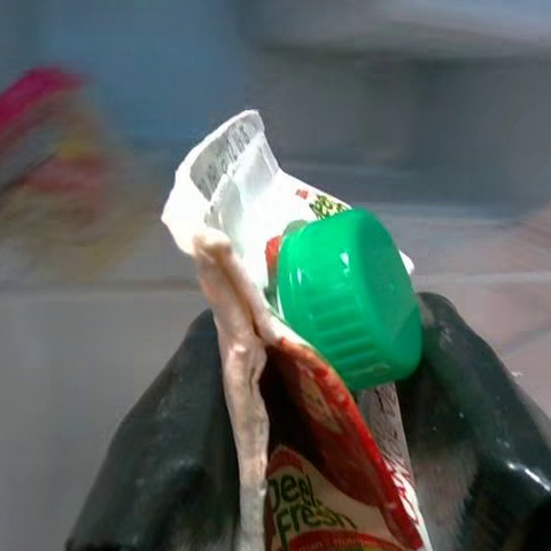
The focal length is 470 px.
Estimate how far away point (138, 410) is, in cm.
6.3
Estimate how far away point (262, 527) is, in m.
0.065
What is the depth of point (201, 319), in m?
0.076
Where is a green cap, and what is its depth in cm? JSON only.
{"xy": [346, 292], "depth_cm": 6.6}
